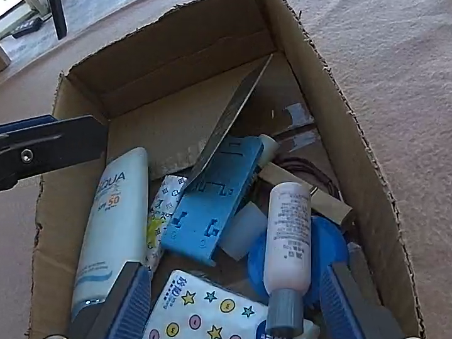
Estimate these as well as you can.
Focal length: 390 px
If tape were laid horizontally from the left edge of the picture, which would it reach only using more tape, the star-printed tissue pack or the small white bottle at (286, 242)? the small white bottle
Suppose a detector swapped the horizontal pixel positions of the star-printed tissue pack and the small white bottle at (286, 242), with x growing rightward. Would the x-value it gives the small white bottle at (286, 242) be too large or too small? too small
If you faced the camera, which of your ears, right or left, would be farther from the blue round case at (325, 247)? right
